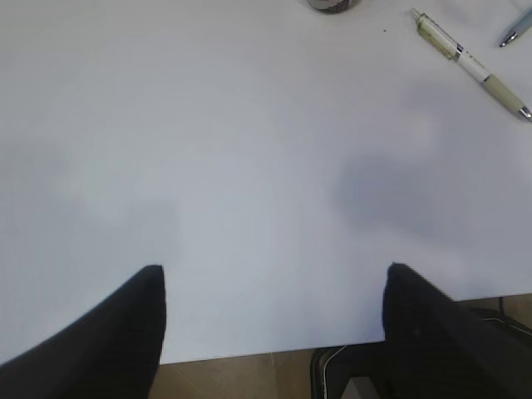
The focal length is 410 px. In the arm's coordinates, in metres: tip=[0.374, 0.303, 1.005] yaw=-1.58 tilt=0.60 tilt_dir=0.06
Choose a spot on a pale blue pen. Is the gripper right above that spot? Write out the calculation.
Pale blue pen: at (524, 24)
Where the gripper would land: (282, 285)
Offset right in the picture: about 0.219 m
Offset up in the picture: about 0.235 m
Picture right, in the arm's axes = (cos(yaw), sin(yaw)) = (cos(-1.58), sin(-1.58)) = (-0.009, -1.000)
Picture up, in the arm's axes = (-sin(yaw), cos(yaw)) = (1.000, -0.009)
Move = offset right * picture right + offset up * picture up = 0.219 * (-0.009, -1.000) + 0.235 * (1.000, -0.009) = (0.233, -0.221) m
New position = tip + move = (0.374, 0.303) + (0.233, -0.221) = (0.607, 0.082) m
Distance to move = sqrt(0.233^2 + (-0.221)^2) = 0.321 m
Lined up (within 0.02 m)? 0.321 >= 0.02, so no
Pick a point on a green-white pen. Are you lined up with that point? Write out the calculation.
Green-white pen: at (429, 29)
Where the gripper would land: (282, 285)
Offset right in the picture: about 0.134 m
Offset up in the picture: about 0.232 m
Picture right, in the arm's axes = (cos(yaw), sin(yaw)) = (cos(-1.58), sin(-1.58)) = (-0.009, -1.000)
Picture up, in the arm's axes = (-sin(yaw), cos(yaw)) = (1.000, -0.009)
Move = offset right * picture right + offset up * picture up = 0.134 * (-0.009, -1.000) + 0.232 * (1.000, -0.009) = (0.231, -0.136) m
New position = tip + move = (0.374, 0.303) + (0.231, -0.136) = (0.605, 0.167) m
Distance to move = sqrt(0.231^2 + (-0.136)^2) = 0.268 m
Lined up (within 0.02 m)? 0.268 >= 0.02, so no
